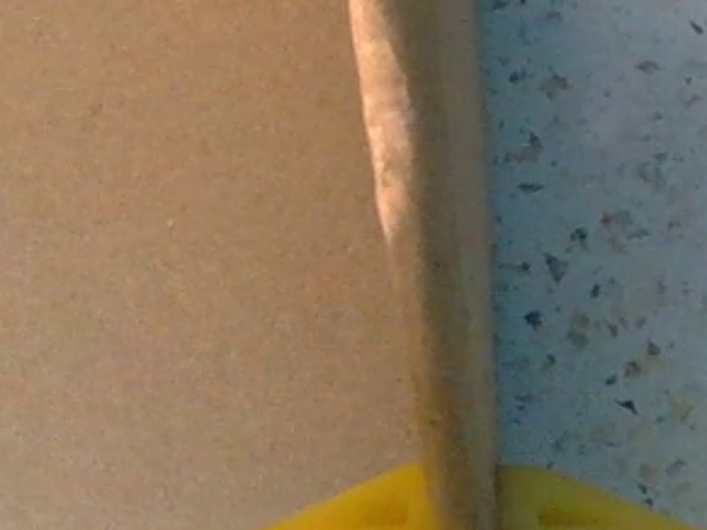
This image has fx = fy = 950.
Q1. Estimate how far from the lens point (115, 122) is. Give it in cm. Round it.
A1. About 13cm.

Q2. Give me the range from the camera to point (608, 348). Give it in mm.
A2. About 116mm.

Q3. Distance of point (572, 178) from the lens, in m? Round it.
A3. About 0.12m.

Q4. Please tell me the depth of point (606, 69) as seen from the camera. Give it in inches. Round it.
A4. About 5in.

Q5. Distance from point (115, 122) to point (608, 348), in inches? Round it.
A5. About 3in.

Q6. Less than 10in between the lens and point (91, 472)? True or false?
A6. True.

